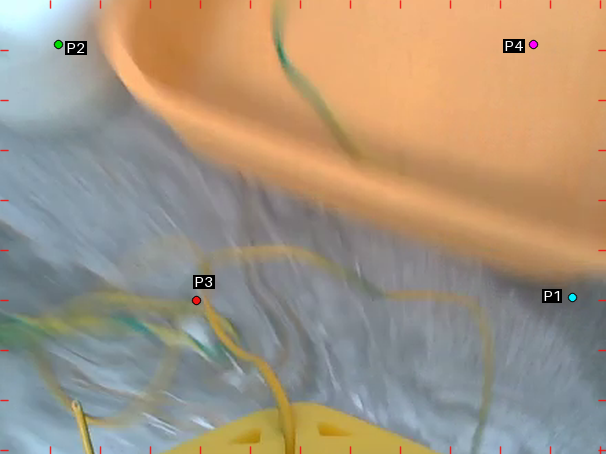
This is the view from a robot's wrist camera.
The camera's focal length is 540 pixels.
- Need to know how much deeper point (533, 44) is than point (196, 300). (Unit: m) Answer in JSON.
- {"value_m": 0.042}
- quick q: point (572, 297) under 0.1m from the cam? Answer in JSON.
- {"value": false}
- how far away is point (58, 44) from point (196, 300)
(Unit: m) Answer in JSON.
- {"value_m": 0.121}
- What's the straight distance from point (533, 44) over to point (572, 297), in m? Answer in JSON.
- {"value_m": 0.134}
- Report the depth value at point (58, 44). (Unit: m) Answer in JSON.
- {"value_m": 0.209}
